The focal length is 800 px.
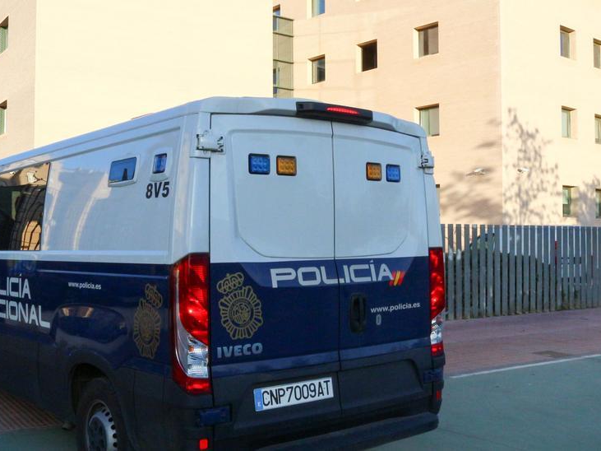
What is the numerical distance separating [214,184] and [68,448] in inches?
102

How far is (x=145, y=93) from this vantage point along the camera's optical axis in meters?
24.7

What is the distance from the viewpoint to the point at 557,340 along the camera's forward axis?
38.7 feet

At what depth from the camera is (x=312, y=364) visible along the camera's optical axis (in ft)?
14.5

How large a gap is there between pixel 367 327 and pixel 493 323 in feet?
31.9

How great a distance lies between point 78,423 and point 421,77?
76.6ft

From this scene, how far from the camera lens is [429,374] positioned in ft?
16.5

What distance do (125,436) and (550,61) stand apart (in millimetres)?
24467

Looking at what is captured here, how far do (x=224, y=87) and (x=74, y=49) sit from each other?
5.30 metres

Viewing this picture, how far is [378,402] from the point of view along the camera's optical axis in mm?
4712

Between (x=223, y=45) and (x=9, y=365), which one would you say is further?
(x=223, y=45)

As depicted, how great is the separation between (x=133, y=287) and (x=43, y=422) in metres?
2.65

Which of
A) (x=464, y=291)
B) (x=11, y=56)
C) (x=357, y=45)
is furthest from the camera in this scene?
(x=357, y=45)

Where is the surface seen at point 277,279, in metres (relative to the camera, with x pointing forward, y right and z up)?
(4.31, -0.12, -0.29)

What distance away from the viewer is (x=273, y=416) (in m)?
4.23

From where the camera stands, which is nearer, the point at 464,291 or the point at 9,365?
the point at 9,365

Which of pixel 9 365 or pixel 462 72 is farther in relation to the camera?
pixel 462 72

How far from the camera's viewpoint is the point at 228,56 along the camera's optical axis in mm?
26788

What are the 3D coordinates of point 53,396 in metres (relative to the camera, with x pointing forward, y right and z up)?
(5.16, -1.59, -1.10)

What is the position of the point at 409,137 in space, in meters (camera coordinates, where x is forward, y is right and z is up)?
(5.16, 0.70, 0.56)

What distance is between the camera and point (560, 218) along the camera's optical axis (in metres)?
26.6

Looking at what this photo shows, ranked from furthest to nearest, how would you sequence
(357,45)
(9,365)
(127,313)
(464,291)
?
(357,45) > (464,291) > (9,365) > (127,313)

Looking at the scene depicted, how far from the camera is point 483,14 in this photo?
24765 mm
